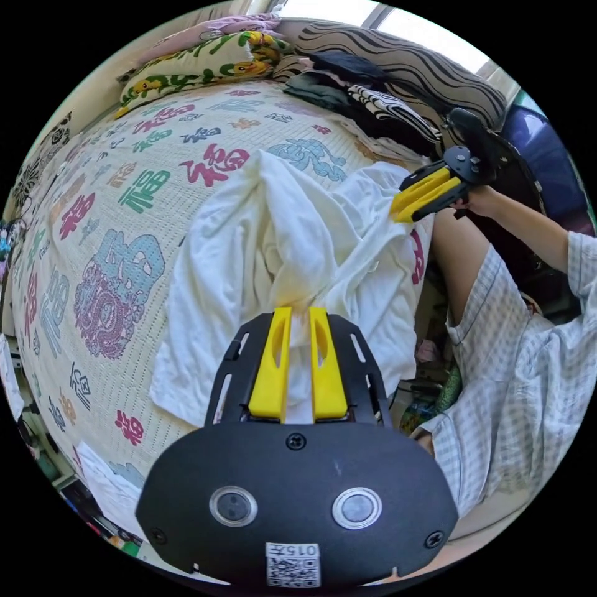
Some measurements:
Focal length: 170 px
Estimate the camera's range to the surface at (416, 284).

Maybe 0.313 metres.

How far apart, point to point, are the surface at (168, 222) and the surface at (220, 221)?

~0.089 metres

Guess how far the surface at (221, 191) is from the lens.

0.236 metres or so.

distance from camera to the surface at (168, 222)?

About 0.209 metres.

